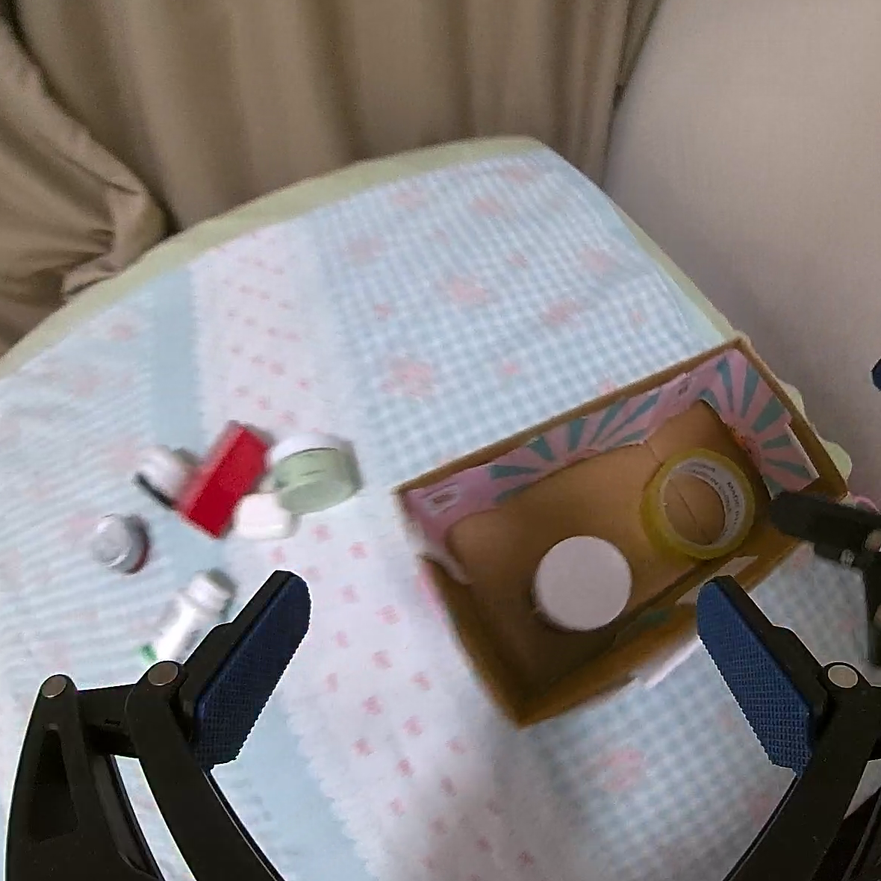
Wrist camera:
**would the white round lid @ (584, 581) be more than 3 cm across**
Yes.

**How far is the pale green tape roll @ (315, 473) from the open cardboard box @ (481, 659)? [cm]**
20.3 cm.

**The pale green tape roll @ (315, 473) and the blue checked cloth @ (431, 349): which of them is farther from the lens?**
The blue checked cloth.

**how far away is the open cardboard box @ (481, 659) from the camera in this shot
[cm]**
27.4 cm.

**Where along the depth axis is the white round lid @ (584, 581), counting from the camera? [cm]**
32.7 cm.

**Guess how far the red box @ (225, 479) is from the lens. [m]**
0.372 m.

